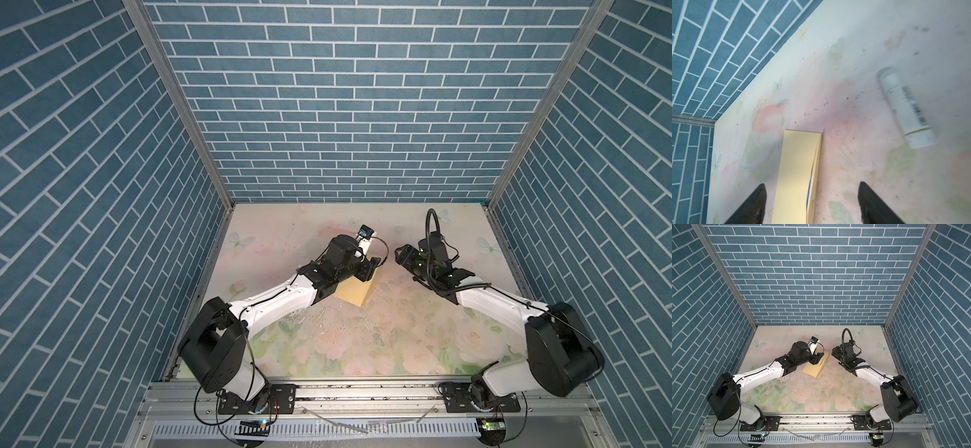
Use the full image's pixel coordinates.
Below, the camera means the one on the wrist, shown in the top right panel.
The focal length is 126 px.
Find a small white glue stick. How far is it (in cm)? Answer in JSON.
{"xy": [907, 108], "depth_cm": 14.9}
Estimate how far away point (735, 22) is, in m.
0.34
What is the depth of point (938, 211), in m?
0.14
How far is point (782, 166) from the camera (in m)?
0.30
